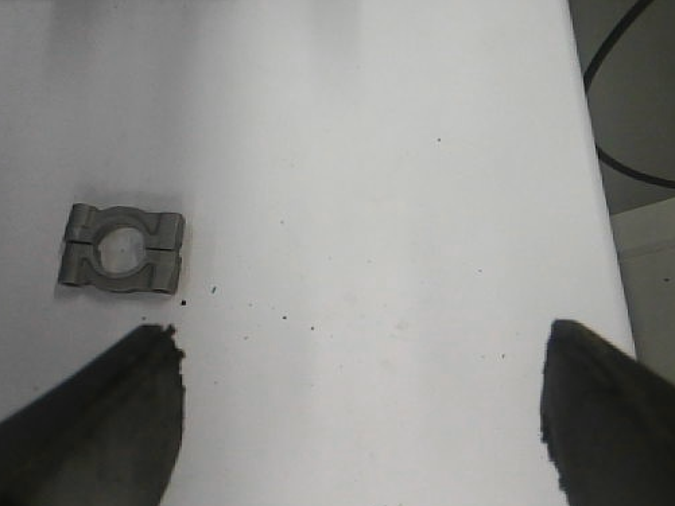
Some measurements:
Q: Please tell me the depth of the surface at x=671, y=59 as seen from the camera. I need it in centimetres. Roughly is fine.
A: 123 cm
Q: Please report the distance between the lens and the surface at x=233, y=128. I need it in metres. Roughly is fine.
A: 0.34 m
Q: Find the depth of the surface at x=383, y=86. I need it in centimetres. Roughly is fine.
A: 35 cm
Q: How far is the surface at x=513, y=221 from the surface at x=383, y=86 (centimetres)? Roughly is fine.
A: 10 cm
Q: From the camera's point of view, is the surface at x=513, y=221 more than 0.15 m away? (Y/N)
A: Y
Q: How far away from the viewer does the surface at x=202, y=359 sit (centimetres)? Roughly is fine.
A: 31 cm
